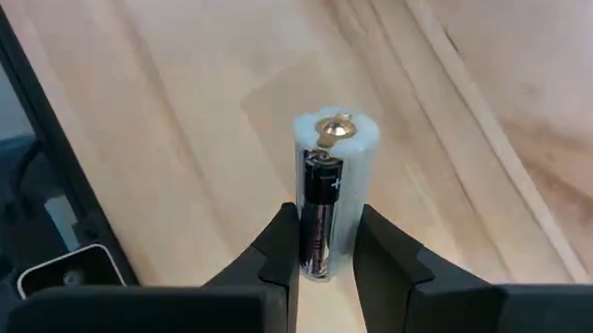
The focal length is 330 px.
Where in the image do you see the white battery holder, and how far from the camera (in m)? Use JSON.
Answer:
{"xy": [332, 192], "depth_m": 0.080}

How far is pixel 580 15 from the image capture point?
0.118m

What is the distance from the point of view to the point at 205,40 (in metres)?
0.163

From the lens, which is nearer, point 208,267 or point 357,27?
point 357,27

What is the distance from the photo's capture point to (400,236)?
8.0 cm

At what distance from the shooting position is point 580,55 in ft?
0.390

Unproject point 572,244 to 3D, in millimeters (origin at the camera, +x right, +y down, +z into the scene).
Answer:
(109, 31, 125)

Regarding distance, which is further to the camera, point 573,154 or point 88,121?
point 88,121

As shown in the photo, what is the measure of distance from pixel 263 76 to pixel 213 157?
0.159 feet

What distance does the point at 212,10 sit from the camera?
160 millimetres

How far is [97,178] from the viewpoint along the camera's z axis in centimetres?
19.2

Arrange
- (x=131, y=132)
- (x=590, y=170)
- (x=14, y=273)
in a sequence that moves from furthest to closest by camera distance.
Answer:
1. (x=131, y=132)
2. (x=14, y=273)
3. (x=590, y=170)

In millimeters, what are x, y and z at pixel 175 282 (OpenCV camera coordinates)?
(-68, 65, 183)

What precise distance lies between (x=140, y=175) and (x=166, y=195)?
1.9 cm

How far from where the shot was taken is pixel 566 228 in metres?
0.126

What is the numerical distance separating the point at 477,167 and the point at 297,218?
0.086 m

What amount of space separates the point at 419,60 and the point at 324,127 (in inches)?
3.13

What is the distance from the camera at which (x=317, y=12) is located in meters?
0.145
